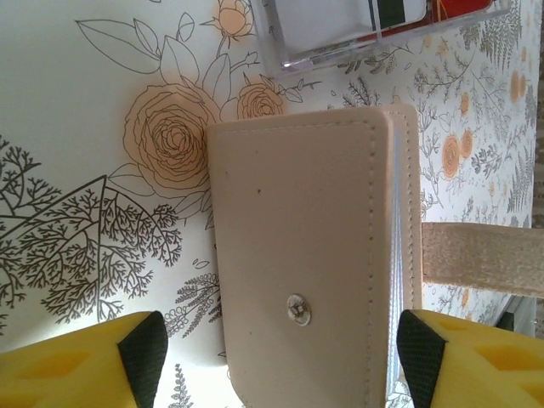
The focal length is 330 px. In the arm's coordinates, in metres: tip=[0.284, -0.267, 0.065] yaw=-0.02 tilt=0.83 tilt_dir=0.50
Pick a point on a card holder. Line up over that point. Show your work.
Card holder: pixel (297, 238)
Spot straight below the gripper: (193, 286)
Offset right in the picture ≈ 0.007 m
Offset up in the picture ≈ 0.024 m
Picture right, in the arm's axes = (cos(yaw), sin(yaw)) = (cos(-0.02), sin(-0.02)) = (1.000, -0.020)
Picture up, in the arm's axes = (-sin(yaw), cos(yaw)) = (0.020, 1.000)
Move = offset right * picture right + offset up * picture up = 0.007 * (1.000, -0.020) + 0.024 * (0.020, 1.000) = (0.007, 0.024) m
Goal = tip + move = (0.284, -0.267) + (0.007, 0.024) = (0.291, -0.243) m
Distance to move = sqrt(0.007^2 + 0.024^2) = 0.025 m
Lined up before moving (within 0.02 m)? 0.025 >= 0.02, so no
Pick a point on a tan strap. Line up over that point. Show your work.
Tan strap: pixel (484, 258)
Spot straight below the gripper: (193, 286)
Offset right in the picture ≈ 0.053 m
Offset up in the picture ≈ 0.016 m
Picture right, in the arm's axes = (cos(yaw), sin(yaw)) = (cos(-0.02), sin(-0.02)) = (1.000, -0.020)
Picture up, in the arm's axes = (-sin(yaw), cos(yaw)) = (0.020, 1.000)
Move = offset right * picture right + offset up * picture up = 0.053 * (1.000, -0.020) + 0.016 * (0.020, 1.000) = (0.053, 0.015) m
Goal = tip + move = (0.284, -0.267) + (0.053, 0.015) = (0.337, -0.252) m
Distance to move = sqrt(0.053^2 + 0.015^2) = 0.055 m
Lined up before moving (within 0.02 m)? 0.055 >= 0.02, so no
